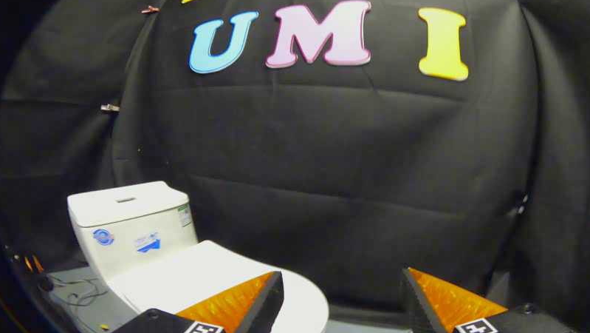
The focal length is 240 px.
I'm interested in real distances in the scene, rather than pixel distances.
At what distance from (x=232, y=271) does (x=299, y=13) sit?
39.35 inches

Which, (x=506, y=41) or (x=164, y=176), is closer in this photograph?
(x=506, y=41)

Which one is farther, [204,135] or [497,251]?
[204,135]

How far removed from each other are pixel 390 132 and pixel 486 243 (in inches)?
22.15

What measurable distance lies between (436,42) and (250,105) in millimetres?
697

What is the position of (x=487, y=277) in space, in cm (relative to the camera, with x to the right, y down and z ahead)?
(69.2, 48.8, 59.5)

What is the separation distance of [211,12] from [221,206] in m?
1.06

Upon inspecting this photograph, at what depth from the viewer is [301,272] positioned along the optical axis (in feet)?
2.75

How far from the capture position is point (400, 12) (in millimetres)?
633

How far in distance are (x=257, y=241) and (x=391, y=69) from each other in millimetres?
845

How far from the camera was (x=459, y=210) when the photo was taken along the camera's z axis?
625mm

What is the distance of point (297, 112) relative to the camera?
31.12 inches

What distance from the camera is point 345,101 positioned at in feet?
2.40

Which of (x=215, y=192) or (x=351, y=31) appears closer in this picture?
(x=351, y=31)

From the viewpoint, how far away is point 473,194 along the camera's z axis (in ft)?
1.98

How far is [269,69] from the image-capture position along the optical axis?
0.82 metres

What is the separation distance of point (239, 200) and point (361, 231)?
460 mm

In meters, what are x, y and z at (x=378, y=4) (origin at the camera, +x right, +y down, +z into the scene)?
(0.262, -0.689, 0.657)

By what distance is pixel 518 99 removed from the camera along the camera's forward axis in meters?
0.52

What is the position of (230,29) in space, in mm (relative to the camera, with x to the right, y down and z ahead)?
(-319, -683, 885)

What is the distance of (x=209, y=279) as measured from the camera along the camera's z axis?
18.90 inches
